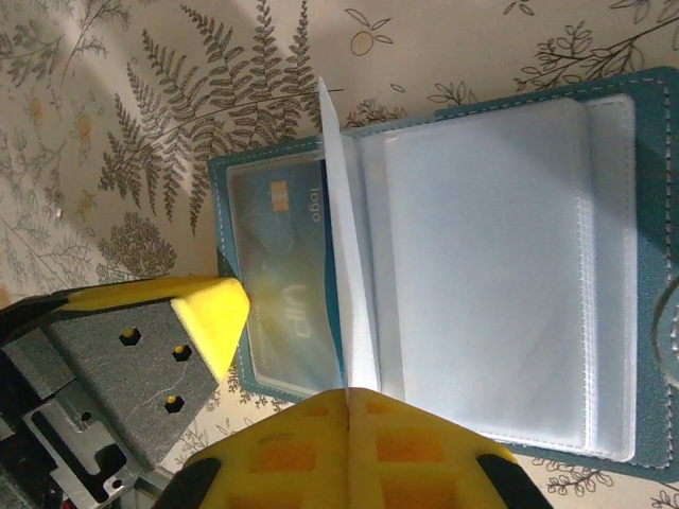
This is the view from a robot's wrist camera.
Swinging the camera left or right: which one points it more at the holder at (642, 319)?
right
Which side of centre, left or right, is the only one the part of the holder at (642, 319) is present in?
right
